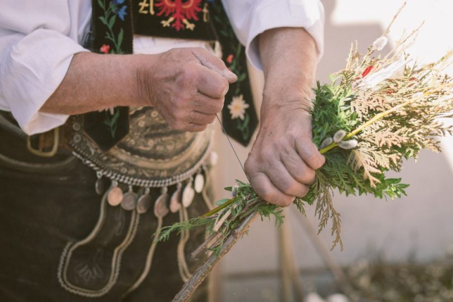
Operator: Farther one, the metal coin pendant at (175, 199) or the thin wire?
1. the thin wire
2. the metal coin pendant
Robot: 2
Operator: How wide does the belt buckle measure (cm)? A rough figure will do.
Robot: 4 cm
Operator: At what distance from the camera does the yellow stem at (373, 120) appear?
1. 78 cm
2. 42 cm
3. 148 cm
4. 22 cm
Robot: 1
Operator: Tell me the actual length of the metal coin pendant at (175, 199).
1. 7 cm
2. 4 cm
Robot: 2
